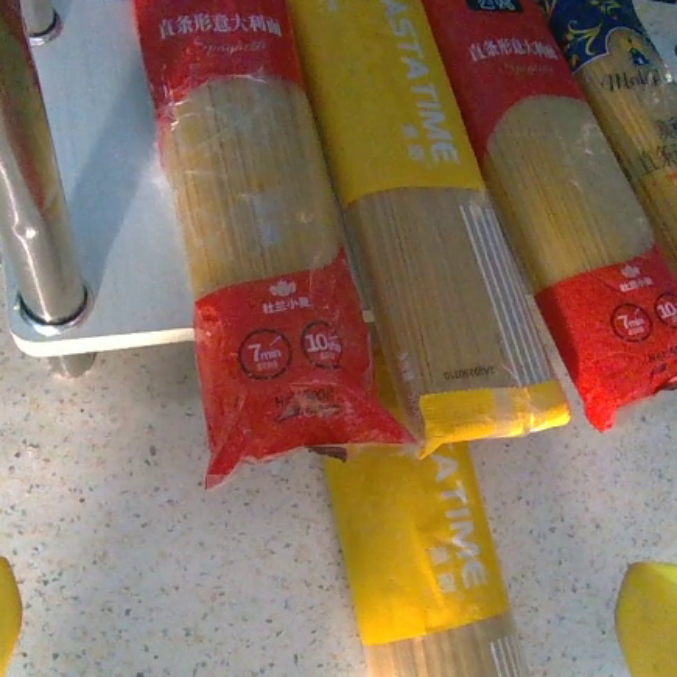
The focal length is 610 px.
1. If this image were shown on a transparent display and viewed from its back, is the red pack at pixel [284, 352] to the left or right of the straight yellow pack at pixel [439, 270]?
Right
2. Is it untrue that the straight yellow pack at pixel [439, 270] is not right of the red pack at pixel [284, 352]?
Yes
